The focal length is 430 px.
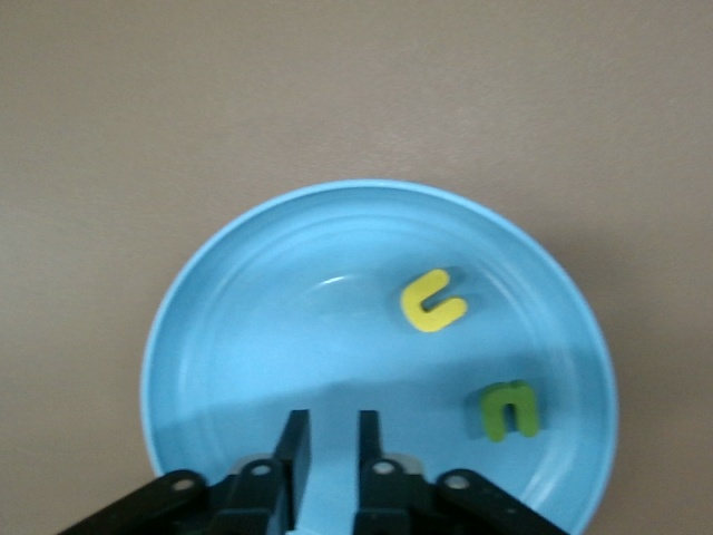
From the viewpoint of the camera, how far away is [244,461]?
201 millimetres

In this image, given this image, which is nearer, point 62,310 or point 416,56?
point 416,56

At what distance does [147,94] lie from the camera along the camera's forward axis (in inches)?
7.84

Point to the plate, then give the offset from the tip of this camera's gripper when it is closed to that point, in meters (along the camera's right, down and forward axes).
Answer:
(223, 334), offset (-0.053, -0.033, 0.035)

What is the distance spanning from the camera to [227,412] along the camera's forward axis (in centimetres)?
20.7

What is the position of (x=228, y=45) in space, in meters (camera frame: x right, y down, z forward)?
(-0.059, -0.102, 0.193)

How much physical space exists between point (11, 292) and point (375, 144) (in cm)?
19.8

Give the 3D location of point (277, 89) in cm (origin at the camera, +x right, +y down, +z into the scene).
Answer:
(-3.7, -8.2, 19.4)

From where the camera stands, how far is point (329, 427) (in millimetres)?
205

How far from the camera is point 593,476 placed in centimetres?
17.6

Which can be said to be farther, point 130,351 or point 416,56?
point 130,351

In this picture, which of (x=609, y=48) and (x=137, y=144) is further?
(x=137, y=144)

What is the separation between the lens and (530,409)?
0.611 ft

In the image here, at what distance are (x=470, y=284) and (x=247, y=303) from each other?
0.10 m

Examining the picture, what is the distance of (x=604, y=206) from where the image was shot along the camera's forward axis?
0.19m

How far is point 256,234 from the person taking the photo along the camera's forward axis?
7.22 inches

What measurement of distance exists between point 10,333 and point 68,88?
0.13m

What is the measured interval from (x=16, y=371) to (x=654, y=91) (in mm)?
331
